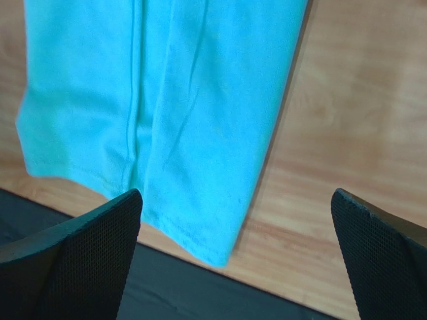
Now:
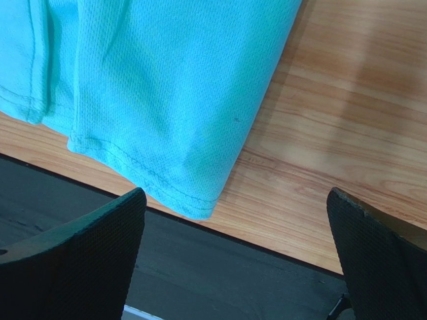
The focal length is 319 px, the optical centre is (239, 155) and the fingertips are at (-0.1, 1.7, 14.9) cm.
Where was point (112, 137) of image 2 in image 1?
[164, 211]
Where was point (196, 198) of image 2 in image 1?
[216, 251]
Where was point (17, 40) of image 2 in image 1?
[117, 152]
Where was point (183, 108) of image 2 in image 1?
[209, 194]
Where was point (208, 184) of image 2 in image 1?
[224, 241]
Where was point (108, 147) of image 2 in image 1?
[161, 218]
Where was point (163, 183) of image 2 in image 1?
[195, 241]
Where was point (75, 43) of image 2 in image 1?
[149, 155]
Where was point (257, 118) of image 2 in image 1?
[254, 198]
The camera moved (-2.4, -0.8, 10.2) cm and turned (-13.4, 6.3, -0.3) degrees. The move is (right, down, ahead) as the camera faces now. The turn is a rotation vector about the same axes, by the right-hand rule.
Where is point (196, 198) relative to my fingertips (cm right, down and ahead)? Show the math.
Same point in image 1: (216, 251)
Lens distortion: small
With the camera's turn undone = (216, 251) rotated by (13.4, -6.3, 0.3) degrees = (182, 174)
Parallax in y = 174 − 198 = -24 px
Pixels from centre = 174 − 155 = 19 px
Depth = (focal length × move down − pixels from centre × move ahead) ÷ parallax = (319 × (-0.8) − 19 × 10.2) ÷ (-24) = (-255.2 − 193.8) ÷ (-24) = -449 ÷ (-24) = 18.7 cm
Right of the camera = (x − centre x) × depth ÷ focal length = (196 − 239) × 18.7 ÷ 319 = -2.5 cm
Down from the camera = (y − centre y) × depth ÷ focal length = (198 − 155) × 18.7 ÷ 319 = 2.5 cm
From the fingertips = (right, down, depth) − fingertips = (-2.5, 2.5, 18.7) − (-0.1, 1.7, 14.9) = (-2.4, 0.8, 3.8) cm
If I closed now, would that point be between the fingertips? no
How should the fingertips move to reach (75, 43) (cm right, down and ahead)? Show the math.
Same point in image 1: (149, 155)
Lens distortion: small
With the camera's turn undone = (149, 155) rotated by (13.4, -6.3, 0.3) degrees = (107, 77)
Parallax in y = 77 − 43 = 34 px
Pixels from centre = 77 − 155 = -78 px
Depth = (focal length × move down − pixels from centre × move ahead) ÷ parallax = (319 × (-0.8) − (-78) × 10.2) ÷ 34 = (-255.2 − (-795.6)) ÷ 34 = 540.4 ÷ 34 = 15.9 cm
Right of the camera ≈ -8.3 cm
Down from the camera ≈ -5.7 cm
From the fingertips = (right, down, depth) − fingertips = (-8.3, -5.7, 15.9) − (-0.1, 1.7, 14.9) = (-8.2, -7.4, 1.0) cm
If I closed now, would that point be between the fingertips? no
